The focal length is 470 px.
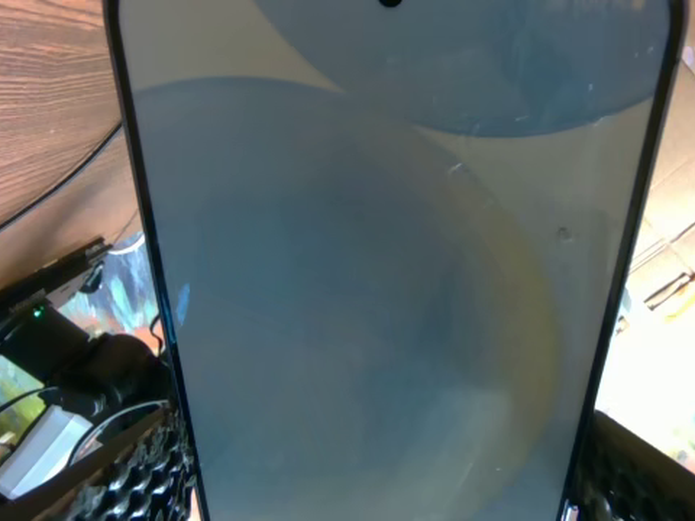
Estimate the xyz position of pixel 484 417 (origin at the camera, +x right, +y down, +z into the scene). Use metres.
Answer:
(0.024, 0.027, 0.079)

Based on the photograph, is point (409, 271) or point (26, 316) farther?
point (26, 316)

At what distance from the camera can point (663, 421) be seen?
106.1cm

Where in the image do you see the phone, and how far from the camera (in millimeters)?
[387,290], 74 millimeters

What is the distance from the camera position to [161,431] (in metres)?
0.082

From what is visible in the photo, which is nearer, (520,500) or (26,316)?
(520,500)

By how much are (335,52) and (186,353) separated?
54 millimetres

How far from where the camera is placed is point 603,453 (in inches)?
3.00

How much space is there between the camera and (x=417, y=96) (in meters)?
0.064

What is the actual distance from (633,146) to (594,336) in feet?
0.097

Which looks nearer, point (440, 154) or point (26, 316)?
point (440, 154)

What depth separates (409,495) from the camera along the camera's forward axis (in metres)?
0.088

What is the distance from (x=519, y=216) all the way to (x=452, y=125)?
1.6cm

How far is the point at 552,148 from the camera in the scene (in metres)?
0.063

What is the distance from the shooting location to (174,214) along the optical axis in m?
0.074

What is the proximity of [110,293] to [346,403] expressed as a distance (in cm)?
117.5

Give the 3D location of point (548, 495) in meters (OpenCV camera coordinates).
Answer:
(0.037, 0.044, 0.084)

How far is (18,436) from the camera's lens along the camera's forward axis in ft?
1.748
